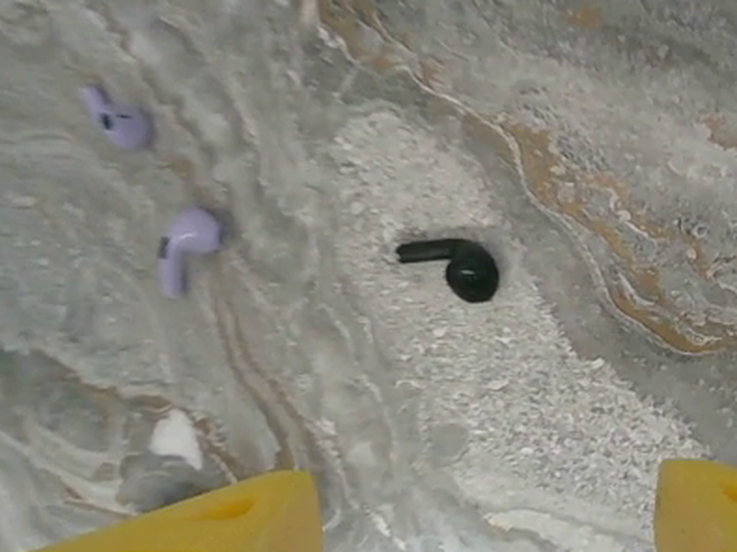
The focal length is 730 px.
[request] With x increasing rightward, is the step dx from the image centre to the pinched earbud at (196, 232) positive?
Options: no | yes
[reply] no
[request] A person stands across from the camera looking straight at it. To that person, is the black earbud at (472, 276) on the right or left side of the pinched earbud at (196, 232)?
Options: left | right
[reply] left
